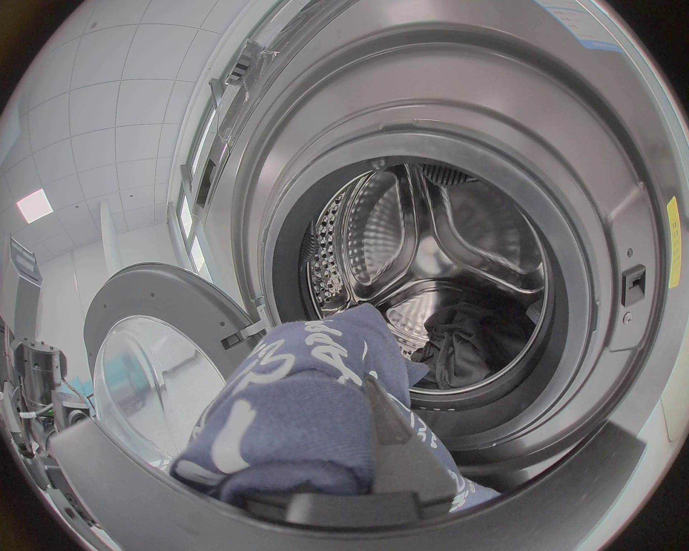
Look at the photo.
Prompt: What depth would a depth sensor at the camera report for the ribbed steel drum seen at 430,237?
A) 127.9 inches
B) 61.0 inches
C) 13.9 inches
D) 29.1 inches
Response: C

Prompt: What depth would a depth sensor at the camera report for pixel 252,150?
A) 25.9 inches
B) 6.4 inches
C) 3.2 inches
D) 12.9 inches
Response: B

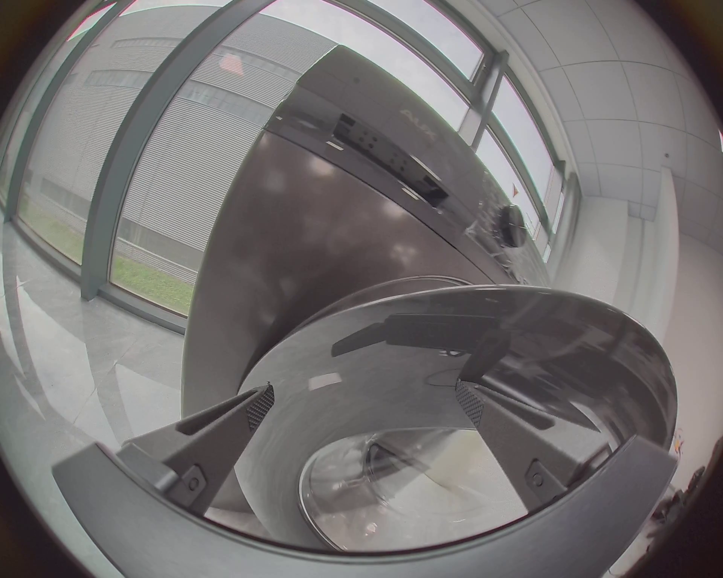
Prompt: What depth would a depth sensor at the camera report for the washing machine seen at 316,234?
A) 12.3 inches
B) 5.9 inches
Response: B

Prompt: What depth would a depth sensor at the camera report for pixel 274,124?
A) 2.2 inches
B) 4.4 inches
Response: B

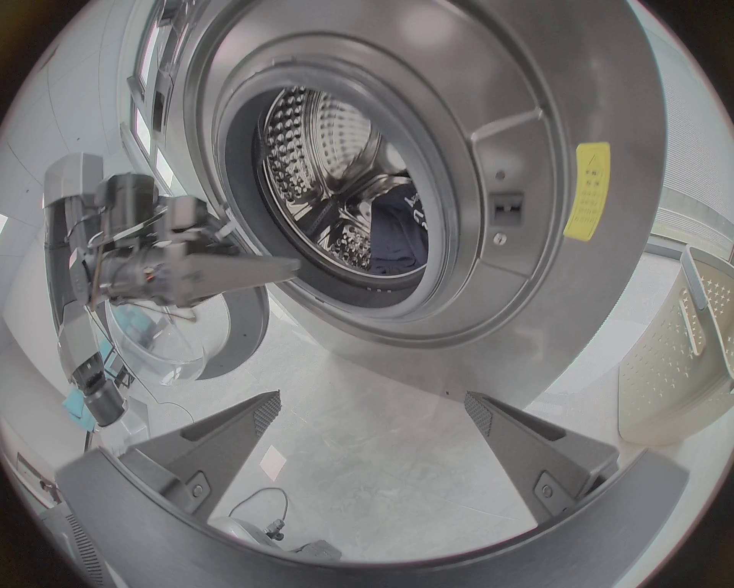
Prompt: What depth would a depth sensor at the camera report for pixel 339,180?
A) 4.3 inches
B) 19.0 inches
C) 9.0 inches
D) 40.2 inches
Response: B

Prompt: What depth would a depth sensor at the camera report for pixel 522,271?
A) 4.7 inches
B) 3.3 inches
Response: A

